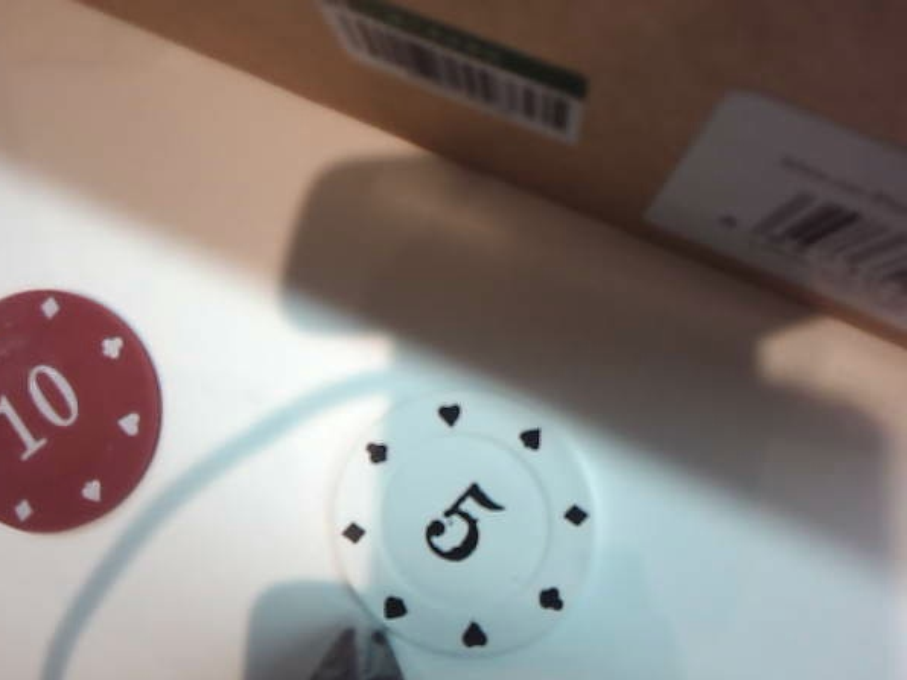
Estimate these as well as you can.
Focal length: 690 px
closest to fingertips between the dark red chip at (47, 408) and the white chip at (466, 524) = the white chip
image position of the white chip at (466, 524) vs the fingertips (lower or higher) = higher
